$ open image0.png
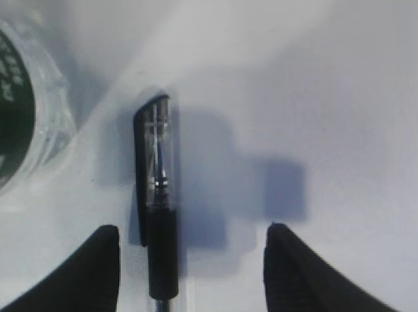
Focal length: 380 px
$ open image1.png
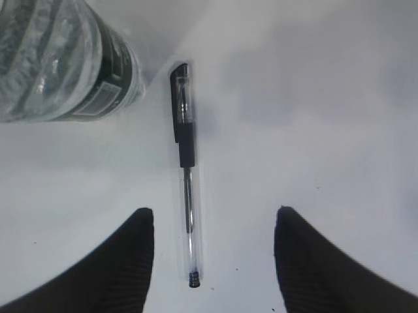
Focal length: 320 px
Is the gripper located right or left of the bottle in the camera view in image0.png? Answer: right
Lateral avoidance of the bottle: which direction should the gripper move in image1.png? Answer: right
